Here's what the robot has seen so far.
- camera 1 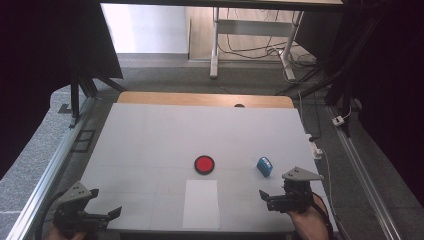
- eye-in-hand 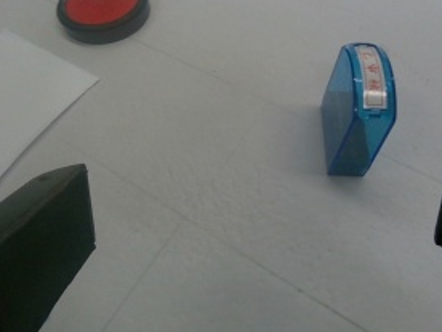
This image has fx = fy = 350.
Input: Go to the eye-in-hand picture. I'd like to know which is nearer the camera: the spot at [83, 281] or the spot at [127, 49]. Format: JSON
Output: {"answer": "spot at [83, 281]"}
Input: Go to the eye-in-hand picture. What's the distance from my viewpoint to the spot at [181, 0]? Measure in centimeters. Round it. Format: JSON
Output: {"answer_cm": 28}
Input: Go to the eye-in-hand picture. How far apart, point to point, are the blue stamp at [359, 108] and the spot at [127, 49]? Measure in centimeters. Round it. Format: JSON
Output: {"answer_cm": 18}
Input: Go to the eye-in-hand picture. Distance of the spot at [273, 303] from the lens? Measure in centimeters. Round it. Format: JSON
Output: {"answer_cm": 17}
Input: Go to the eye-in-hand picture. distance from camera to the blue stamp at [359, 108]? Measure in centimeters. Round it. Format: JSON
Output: {"answer_cm": 15}
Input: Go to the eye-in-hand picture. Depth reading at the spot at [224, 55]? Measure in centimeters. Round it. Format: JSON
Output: {"answer_cm": 24}
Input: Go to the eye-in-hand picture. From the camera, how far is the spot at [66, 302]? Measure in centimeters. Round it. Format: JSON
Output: {"answer_cm": 17}
